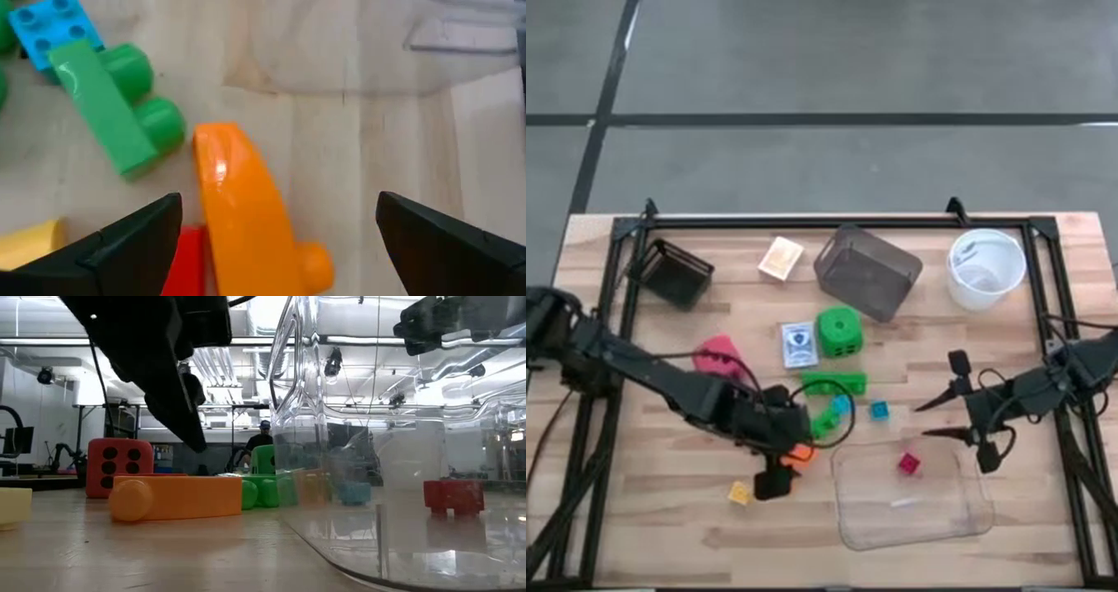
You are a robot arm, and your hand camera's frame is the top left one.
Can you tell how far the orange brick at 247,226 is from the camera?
13.1 centimetres, roughly.
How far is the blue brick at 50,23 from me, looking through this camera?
13.7 centimetres from the camera.
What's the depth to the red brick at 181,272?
About 12.5 centimetres.
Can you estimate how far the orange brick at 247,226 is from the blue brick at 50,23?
Around 13.0 centimetres, point to point.
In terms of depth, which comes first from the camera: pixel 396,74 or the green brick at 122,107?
Closer: the green brick at 122,107
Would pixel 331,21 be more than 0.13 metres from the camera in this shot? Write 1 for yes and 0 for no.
1
